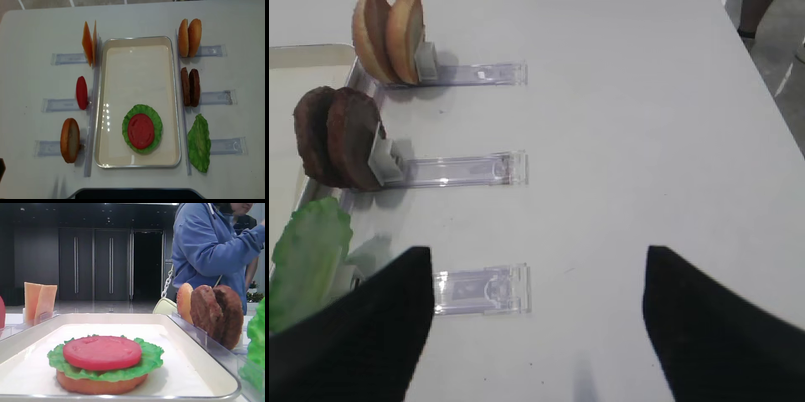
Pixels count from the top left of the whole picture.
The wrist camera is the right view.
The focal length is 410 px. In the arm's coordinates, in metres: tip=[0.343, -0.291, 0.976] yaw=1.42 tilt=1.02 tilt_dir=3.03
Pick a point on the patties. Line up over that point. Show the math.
Patties: pixel (340, 138)
Going straight down, the gripper lands at: (552, 397)
Gap right in the picture ≈ -0.159 m
Gap up in the picture ≈ 0.169 m
Picture right, in the arm's axes = (cos(yaw), sin(yaw)) = (cos(1.42), sin(1.42)) = (0.150, 0.989)
Picture up, in the arm's axes = (-sin(yaw), cos(yaw)) = (-0.989, 0.150)
Move = gap right × picture right + gap up × picture up = -0.159 × (0.150, 0.989) + 0.169 × (-0.989, 0.150) = (-0.191, -0.132) m
New position = tip + move = (0.343, -0.291) + (-0.191, -0.132) = (0.152, -0.423) m
Distance to move = √((-0.191)² + (-0.132)²) = 0.232 m
Lined up before the move (within 0.02 m)? 0.232 ≥ 0.02, so no
